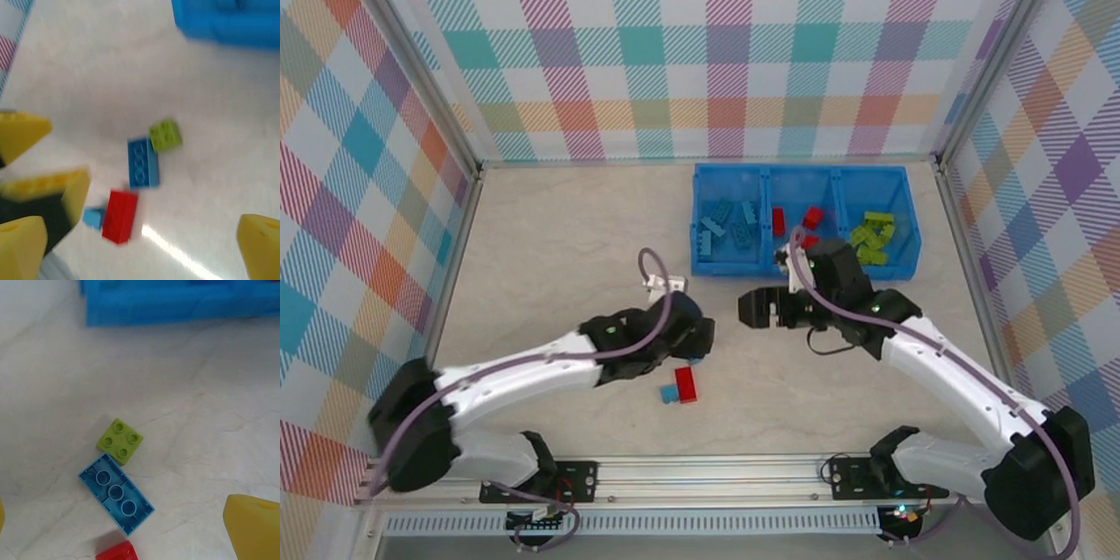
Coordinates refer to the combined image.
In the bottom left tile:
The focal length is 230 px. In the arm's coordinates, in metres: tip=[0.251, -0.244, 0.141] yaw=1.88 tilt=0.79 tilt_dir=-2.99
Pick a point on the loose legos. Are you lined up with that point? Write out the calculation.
Loose legos: pixel (116, 493)
Going straight down, the gripper lands at: (93, 501)
Gap right in the image ≈ 0.018 m
Gap up in the image ≈ 0.007 m
Image right, in the arm's axes = (cos(yaw), sin(yaw)) = (cos(1.88), sin(1.88)) = (-0.304, 0.953)
Image up, in the arm's axes = (-sin(yaw), cos(yaw)) = (-0.953, -0.304)
Move = gap right × image right + gap up × image up = 0.018 × (-0.304, 0.953) + 0.007 × (-0.953, -0.304) = (-0.012, 0.015) m
Goal = tip + move = (0.251, -0.244) + (-0.012, 0.015) = (0.239, -0.229) m
Distance to move = √((-0.012)² + 0.015²) = 0.019 m
Lined up (within 0.02 m)? 0.019 < 0.02, so yes
